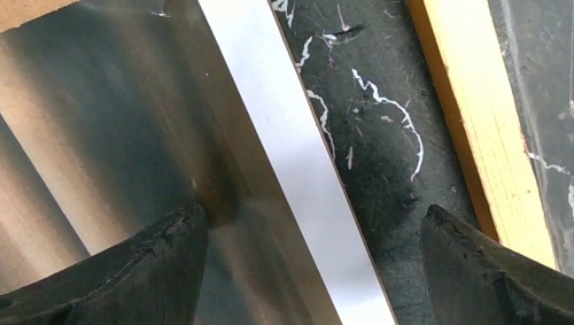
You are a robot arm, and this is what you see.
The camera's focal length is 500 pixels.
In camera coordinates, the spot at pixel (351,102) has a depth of 146 mm.
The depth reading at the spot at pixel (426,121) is 148 mm.
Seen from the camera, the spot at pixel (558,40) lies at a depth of 139 mm.
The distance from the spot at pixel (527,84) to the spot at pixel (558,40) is 15 mm.
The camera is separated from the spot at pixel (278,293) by 165 mm.
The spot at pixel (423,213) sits 159 mm from the camera.
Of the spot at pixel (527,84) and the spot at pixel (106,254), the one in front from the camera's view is the spot at pixel (106,254).
